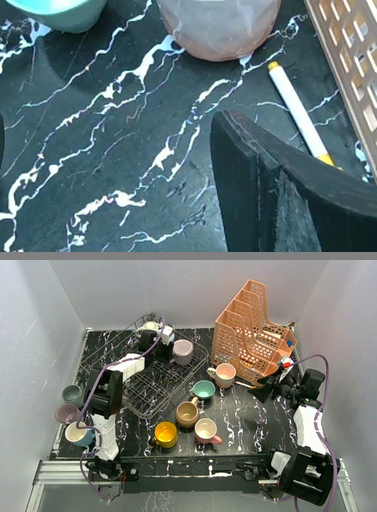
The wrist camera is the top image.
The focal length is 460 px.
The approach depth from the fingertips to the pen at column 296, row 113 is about 8 centimetres.
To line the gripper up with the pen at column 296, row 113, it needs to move 12 centimetres right.
